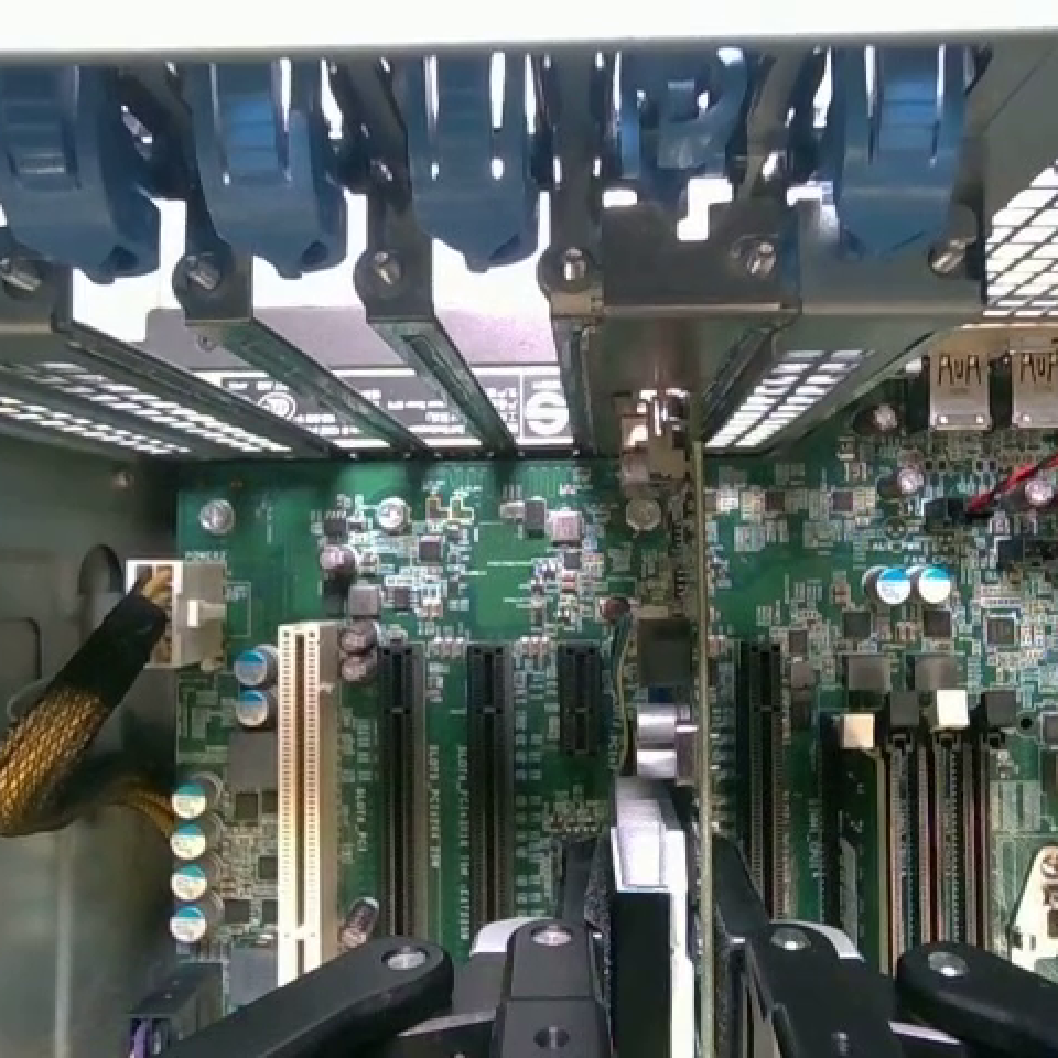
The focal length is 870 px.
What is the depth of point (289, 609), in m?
0.204
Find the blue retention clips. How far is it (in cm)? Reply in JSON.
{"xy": [477, 144], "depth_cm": 7.9}
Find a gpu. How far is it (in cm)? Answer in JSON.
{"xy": [657, 660], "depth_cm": 14.3}
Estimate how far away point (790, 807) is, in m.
0.200
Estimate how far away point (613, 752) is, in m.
0.201
